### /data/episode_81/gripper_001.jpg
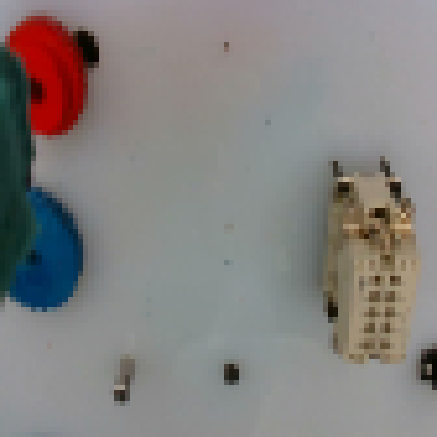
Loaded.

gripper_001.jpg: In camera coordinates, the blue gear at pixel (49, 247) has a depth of 29.8 centimeters.
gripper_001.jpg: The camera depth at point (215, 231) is 28.6 centimeters.
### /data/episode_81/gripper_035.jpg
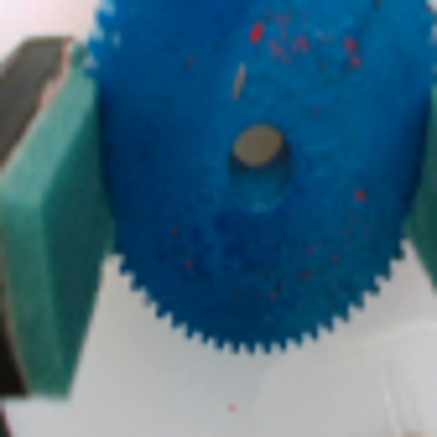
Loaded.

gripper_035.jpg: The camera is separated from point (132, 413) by 21.7 centimeters.
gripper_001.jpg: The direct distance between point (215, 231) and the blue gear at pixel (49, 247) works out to 13.6 centimeters.
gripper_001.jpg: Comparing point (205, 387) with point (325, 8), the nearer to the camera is point (325, 8).
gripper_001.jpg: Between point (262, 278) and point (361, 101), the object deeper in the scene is point (262, 278).
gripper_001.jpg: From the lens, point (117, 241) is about 30.0 centimeters away.
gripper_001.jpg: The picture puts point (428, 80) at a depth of 23.2 centimeters.
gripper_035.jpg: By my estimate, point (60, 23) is 15.7 centimeters from the camera.
